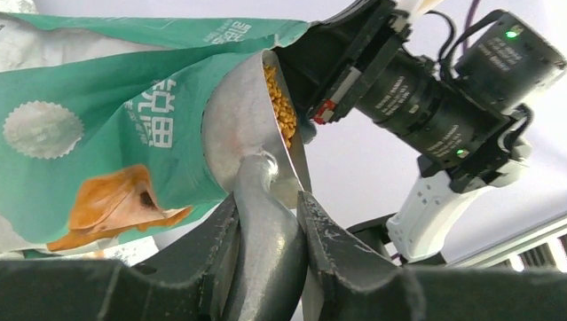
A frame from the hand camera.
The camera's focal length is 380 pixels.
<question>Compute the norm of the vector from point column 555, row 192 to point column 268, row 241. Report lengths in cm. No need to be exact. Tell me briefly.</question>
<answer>Taking depth into account, point column 555, row 192 and point column 268, row 241 are 89 cm apart.</answer>
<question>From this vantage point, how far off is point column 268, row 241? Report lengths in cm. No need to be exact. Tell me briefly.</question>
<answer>Along the camera's viewing axis, point column 268, row 241 is 11 cm out.</answer>
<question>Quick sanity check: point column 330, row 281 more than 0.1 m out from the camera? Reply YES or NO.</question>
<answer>NO.</answer>
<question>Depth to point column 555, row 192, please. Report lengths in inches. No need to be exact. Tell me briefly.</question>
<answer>The depth of point column 555, row 192 is 31 in.</answer>
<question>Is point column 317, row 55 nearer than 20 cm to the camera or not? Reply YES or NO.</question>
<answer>NO.</answer>
